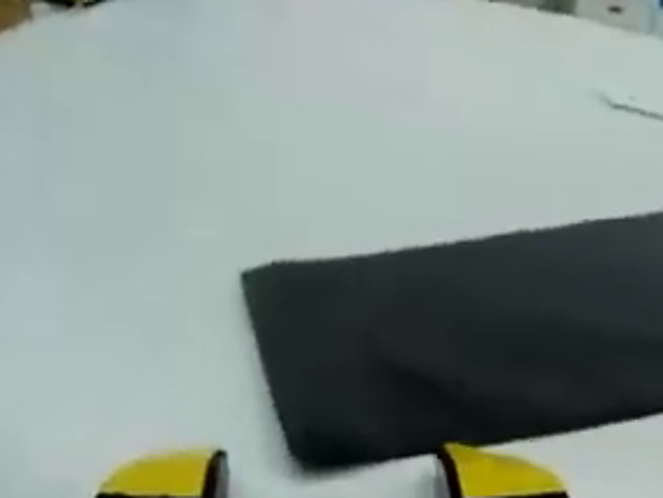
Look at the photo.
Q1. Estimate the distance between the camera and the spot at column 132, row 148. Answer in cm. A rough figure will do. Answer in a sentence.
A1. I'd estimate 29cm.

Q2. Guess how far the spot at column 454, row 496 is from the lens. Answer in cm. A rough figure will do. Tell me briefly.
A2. Depth: 8cm.

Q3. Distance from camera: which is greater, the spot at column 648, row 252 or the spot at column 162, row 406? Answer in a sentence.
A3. The spot at column 648, row 252 is the farther one.

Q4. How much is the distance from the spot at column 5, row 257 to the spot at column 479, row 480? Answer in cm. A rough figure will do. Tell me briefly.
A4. Looks like 23cm.

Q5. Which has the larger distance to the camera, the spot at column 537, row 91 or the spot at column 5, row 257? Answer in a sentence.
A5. That would be the spot at column 537, row 91.

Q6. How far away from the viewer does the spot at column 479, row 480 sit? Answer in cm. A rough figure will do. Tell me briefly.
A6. Close to 9cm.

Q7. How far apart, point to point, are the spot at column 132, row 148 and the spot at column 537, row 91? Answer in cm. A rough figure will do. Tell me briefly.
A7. Close to 35cm.

